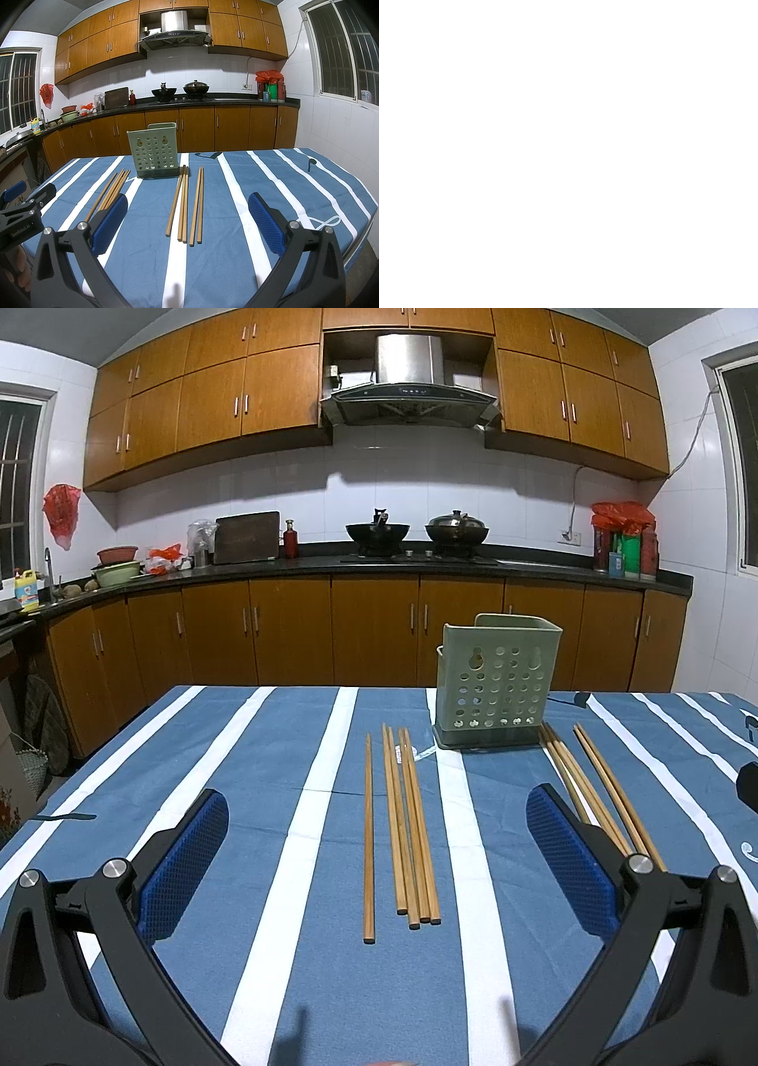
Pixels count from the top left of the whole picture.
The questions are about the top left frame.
The spot at (x=258, y=234) and the holder located at (x=154, y=154) are 31.2 centimetres apart.
The z-distance from the camera to the spot at (x=135, y=87) is 185.2 centimetres.
The distance between the lens and the holder located at (x=154, y=154) is 38.5 centimetres.
The camera depth at the spot at (x=258, y=234) is 20.7 centimetres.
The depth of the spot at (x=200, y=127) is 154.1 centimetres.
In this image, the depth of the spot at (x=203, y=271) is roughly 15.7 centimetres.
